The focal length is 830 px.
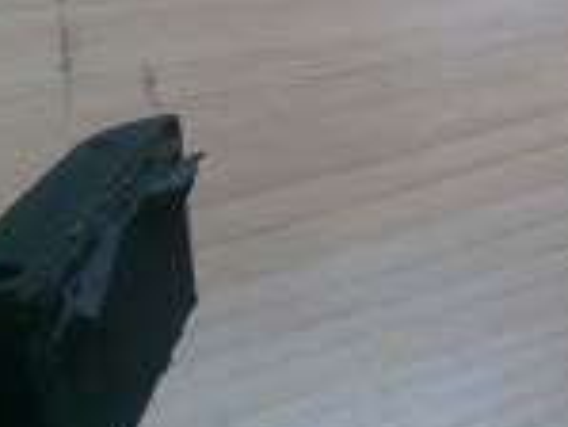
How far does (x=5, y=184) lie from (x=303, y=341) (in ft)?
0.27

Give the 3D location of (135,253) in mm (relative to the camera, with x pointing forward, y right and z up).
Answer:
(86, -14, -4)

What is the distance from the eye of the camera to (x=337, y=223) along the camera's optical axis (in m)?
0.20

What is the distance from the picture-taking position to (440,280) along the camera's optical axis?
0.639 feet

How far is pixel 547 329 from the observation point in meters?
0.19

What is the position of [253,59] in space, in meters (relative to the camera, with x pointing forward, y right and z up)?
(0.230, -0.008, 0.043)

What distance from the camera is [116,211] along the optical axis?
3.26 inches

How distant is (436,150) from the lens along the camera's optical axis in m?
0.21

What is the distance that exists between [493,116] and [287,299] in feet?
0.25

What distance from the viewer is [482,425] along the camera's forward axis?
0.18m

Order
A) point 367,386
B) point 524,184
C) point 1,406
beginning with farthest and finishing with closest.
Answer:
point 524,184 → point 367,386 → point 1,406

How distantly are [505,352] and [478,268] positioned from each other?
2.1cm

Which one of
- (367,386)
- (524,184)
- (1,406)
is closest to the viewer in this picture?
(1,406)

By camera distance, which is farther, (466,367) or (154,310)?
(466,367)

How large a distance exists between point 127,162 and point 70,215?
0.01 meters

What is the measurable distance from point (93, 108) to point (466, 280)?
0.10 metres

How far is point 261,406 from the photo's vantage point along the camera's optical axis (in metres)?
0.18

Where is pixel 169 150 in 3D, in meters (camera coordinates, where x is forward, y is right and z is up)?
(0.097, -0.013, 0.007)

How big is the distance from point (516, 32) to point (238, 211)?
3.93 inches

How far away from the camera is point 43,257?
0.07 meters

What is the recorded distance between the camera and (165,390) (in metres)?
0.18

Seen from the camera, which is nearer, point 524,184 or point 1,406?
point 1,406
